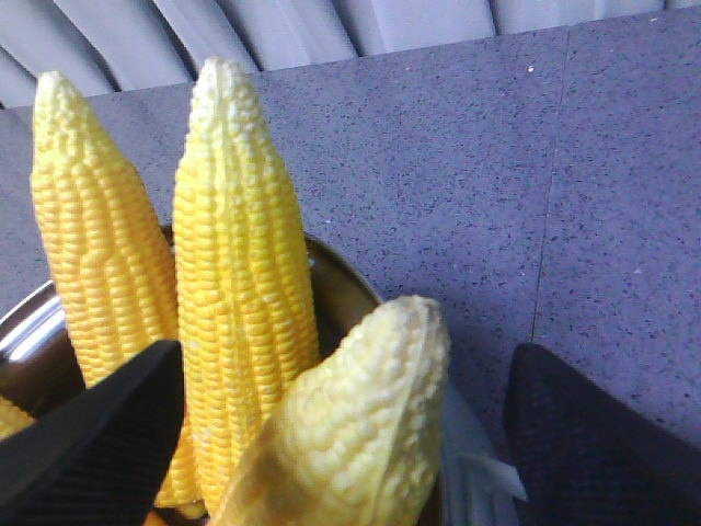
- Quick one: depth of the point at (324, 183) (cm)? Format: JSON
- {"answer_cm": 44.3}
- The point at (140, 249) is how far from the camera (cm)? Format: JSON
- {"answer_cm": 21.4}
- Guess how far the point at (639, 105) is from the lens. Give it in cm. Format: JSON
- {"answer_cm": 37.2}
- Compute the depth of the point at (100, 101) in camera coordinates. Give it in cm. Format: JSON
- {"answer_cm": 69.6}
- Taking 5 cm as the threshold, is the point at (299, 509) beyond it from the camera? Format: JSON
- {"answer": true}
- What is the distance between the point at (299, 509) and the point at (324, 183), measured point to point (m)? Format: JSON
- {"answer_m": 0.340}
